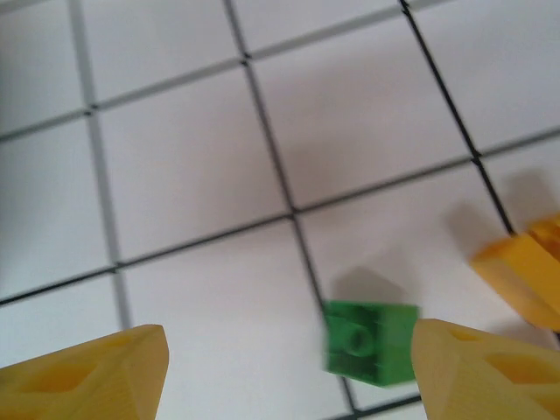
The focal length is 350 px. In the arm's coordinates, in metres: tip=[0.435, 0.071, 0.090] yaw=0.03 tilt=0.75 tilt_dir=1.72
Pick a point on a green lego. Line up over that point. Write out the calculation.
Green lego: pixel (369, 344)
Spot straight below the gripper: (304, 328)
Error right in the image: about 0.028 m
Error up in the image: about -0.006 m
Image right, in the arm's axes = (cos(yaw), sin(yaw)) = (cos(0.03), sin(0.03)) = (1.000, 0.030)
Image up, in the arm's axes = (-sin(yaw), cos(yaw)) = (-0.030, 1.000)
Move = error right * image right + error up * image up = 0.028 * (1.000, 0.030) + (-0.006) * (-0.030, 1.000) = (0.028, -0.005) m
New position = tip + move = (0.435, 0.071) + (0.028, -0.005) = (0.463, 0.066) m
Distance to move = sqrt(0.028^2 + (-0.005)^2) = 0.028 m
Already lined up (within 0.02 m)? 0.028 >= 0.02, so no
